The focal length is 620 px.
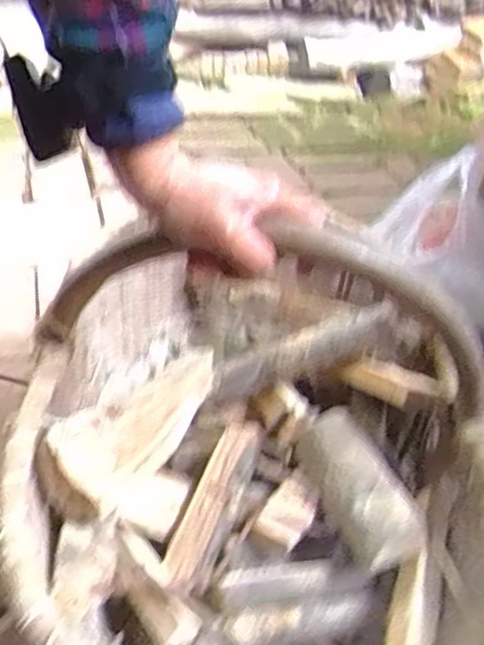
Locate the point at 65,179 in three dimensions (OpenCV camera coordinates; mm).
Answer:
(-372, -300, 1315)

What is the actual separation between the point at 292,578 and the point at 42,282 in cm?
64.8

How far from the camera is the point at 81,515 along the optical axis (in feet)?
1.657

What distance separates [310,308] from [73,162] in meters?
0.848

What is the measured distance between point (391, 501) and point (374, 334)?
17.9cm

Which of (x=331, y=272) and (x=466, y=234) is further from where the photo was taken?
(x=466, y=234)

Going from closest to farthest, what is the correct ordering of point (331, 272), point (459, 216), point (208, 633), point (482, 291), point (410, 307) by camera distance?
point (208, 633)
point (410, 307)
point (331, 272)
point (459, 216)
point (482, 291)

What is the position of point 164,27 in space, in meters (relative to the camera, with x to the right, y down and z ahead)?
(-0.046, -0.174, 0.367)

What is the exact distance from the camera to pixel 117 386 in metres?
0.687

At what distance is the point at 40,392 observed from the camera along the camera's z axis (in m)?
0.461

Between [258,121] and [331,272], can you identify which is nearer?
[331,272]

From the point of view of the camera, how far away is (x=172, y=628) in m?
0.447

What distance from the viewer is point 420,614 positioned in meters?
0.456

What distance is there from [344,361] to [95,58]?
0.368 meters

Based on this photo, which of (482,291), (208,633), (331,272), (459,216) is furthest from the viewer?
(482,291)

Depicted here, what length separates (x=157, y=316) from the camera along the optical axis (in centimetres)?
73.2

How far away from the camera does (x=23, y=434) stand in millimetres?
428

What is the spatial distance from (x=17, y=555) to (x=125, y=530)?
0.182m

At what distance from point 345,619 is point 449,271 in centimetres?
61.8

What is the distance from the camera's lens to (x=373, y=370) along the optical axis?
0.591 metres

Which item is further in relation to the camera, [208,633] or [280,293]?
[280,293]

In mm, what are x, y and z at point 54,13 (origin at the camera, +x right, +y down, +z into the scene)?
(-106, -175, 354)

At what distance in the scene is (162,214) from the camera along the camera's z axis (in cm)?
41.8
